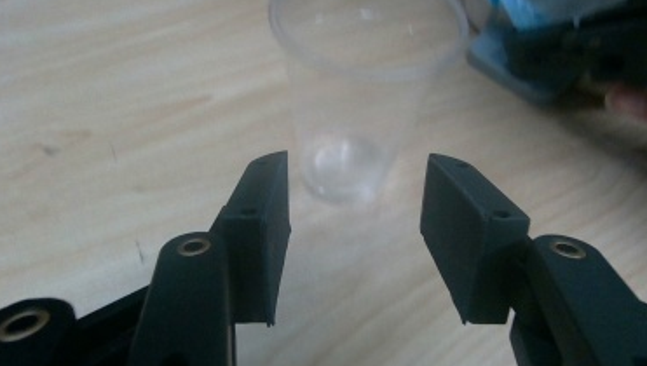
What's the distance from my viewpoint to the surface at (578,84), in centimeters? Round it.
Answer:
26 cm
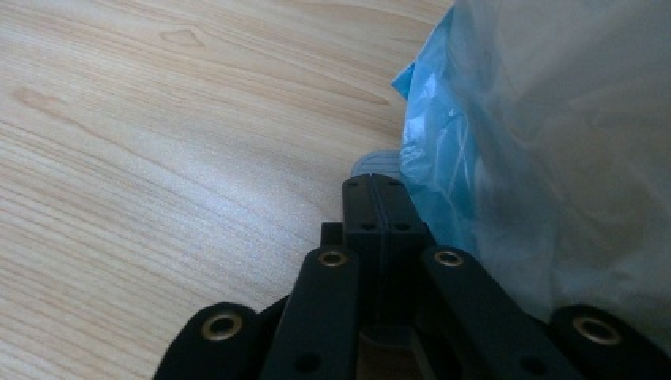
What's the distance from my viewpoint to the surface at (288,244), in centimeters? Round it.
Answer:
12 cm
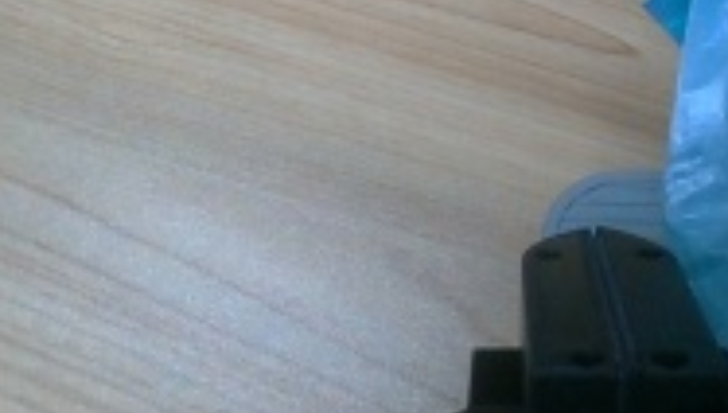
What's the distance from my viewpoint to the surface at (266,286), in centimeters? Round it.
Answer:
13 cm
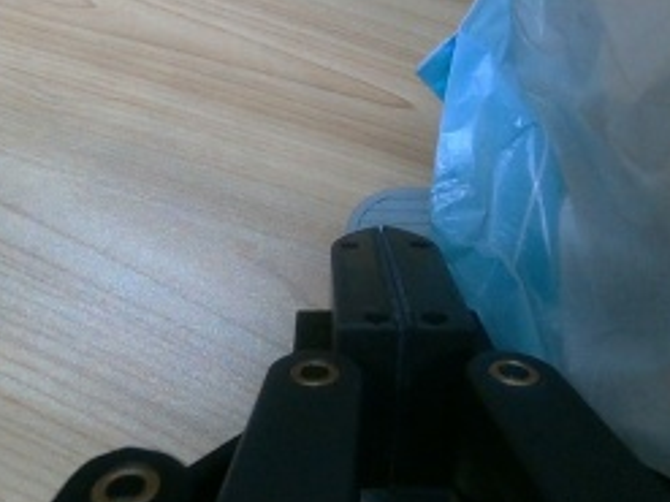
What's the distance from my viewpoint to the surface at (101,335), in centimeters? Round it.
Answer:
12 cm
